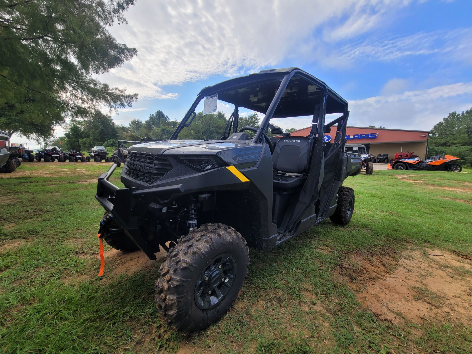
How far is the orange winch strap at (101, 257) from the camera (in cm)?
205.5
